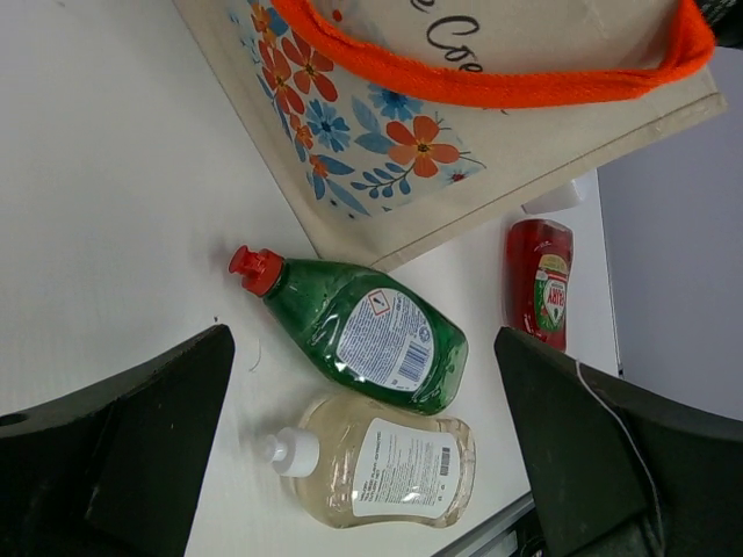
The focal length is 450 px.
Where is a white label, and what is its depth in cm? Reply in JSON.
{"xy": [406, 475], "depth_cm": 33.5}
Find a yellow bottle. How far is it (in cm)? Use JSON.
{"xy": [365, 461], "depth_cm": 31.2}
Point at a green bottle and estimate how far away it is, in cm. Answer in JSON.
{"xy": [375, 339], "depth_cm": 33.0}
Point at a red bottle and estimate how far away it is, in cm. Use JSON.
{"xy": [538, 243], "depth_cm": 49.7}
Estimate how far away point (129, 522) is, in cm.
8.8
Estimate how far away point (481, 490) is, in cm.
46.3
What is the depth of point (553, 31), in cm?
18.3
